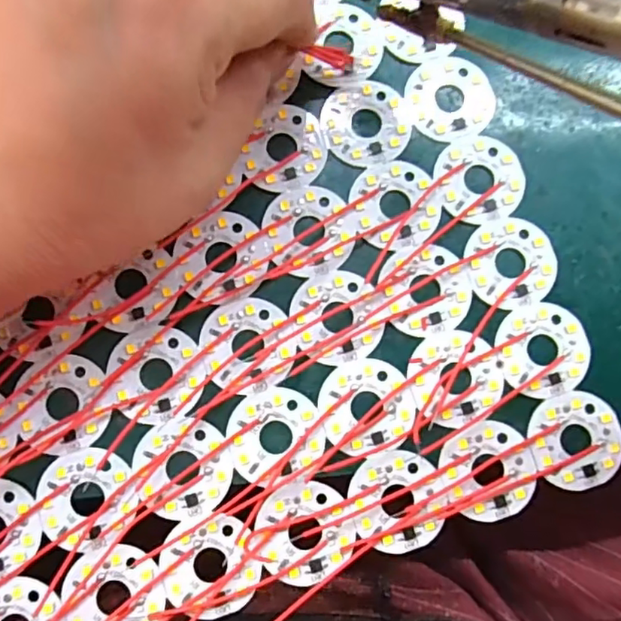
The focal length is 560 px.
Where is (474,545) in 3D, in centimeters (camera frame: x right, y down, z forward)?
(8.2, 11.7, 28.1)

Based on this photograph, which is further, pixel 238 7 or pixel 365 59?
pixel 365 59

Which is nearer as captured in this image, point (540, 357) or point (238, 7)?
point (238, 7)

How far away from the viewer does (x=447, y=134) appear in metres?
0.20

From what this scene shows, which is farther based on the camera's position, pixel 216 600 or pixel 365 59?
pixel 365 59

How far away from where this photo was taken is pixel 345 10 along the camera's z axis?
0.20m

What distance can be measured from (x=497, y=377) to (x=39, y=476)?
0.15m

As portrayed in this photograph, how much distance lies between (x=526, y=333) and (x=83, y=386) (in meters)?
0.15

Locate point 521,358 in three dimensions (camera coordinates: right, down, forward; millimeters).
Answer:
(70, 16, 187)

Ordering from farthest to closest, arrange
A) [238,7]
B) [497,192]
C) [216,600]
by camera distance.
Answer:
[497,192] > [216,600] > [238,7]

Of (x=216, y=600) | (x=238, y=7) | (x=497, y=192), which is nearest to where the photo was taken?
(x=238, y=7)

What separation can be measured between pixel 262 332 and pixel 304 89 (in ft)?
0.29

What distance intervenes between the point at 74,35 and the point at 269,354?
10.6 cm

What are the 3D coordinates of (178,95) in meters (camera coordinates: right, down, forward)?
(-0.029, -0.047, 0.123)

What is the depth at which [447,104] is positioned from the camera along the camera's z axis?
20.0 centimetres

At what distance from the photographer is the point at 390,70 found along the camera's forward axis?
7.89 inches

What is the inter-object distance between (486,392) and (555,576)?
13.3 centimetres

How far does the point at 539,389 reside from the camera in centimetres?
18.6

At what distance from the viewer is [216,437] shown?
0.594 ft

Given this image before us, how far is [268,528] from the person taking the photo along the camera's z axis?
0.18m

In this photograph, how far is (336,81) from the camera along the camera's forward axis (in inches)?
7.84

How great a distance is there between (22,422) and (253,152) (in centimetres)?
11.6

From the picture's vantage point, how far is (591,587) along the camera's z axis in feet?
0.86
